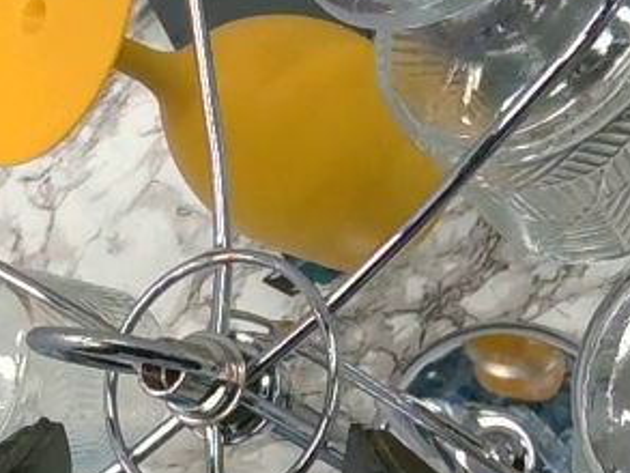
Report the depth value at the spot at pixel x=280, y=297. Looks like 21.1 inches.
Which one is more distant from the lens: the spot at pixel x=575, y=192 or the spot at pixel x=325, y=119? The spot at pixel x=325, y=119 is more distant.
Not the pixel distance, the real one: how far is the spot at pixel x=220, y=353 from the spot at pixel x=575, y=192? Approximately 3.9 inches.
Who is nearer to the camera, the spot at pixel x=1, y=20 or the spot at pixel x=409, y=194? That's the spot at pixel x=1, y=20.
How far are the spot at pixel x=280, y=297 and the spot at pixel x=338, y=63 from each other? I get 11.1 inches.
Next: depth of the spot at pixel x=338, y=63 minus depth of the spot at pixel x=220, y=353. It's 4.2 inches deeper.
